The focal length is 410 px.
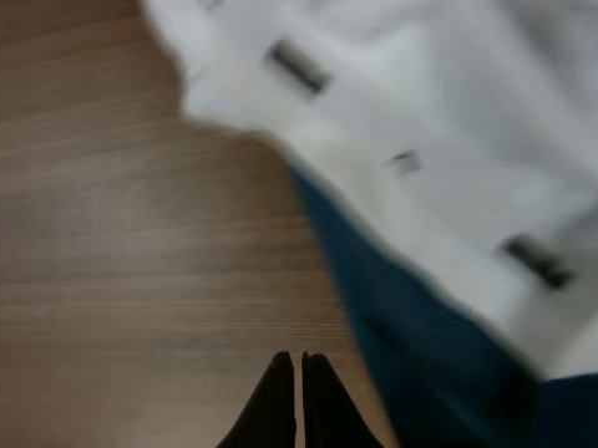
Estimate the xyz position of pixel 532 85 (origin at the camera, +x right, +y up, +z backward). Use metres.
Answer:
(0.092, 0.055, -0.157)

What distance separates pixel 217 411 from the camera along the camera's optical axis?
20.6cm

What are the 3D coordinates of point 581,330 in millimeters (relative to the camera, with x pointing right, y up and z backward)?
(115, -44, -162)

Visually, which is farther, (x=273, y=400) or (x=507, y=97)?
(x=507, y=97)

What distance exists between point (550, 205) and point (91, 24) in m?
0.232

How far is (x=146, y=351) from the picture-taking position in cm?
21.4

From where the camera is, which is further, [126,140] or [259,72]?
[126,140]

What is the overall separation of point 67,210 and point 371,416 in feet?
0.617

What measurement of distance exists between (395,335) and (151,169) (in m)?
0.142

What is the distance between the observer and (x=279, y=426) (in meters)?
0.061

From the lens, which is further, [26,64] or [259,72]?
[26,64]

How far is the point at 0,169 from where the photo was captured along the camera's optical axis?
0.228 m

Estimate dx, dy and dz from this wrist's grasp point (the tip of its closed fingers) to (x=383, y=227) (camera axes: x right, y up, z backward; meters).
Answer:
(0.035, 0.033, -0.082)

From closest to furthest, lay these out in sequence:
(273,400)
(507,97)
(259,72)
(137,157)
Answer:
(273,400) < (507,97) < (259,72) < (137,157)

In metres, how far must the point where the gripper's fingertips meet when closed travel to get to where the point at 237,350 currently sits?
0.114

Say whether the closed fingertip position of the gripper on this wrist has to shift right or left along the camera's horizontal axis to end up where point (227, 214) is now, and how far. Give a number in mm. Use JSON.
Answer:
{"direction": "left", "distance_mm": 36}

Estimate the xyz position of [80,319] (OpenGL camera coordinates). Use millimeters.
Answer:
(-120, -52, -223)

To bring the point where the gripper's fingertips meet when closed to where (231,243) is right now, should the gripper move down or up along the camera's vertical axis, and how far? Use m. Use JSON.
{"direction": "up", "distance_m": 0.025}

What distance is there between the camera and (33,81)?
0.710 feet

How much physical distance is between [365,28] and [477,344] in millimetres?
143

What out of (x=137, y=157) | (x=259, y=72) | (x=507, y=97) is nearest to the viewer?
(x=507, y=97)

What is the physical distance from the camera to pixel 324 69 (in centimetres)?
17.8

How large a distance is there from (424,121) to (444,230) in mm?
47

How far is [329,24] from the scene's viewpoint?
0.174 m

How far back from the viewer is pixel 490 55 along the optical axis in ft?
0.522

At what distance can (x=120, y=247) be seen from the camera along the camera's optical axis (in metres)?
0.212

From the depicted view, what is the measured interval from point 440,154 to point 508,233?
0.143 feet
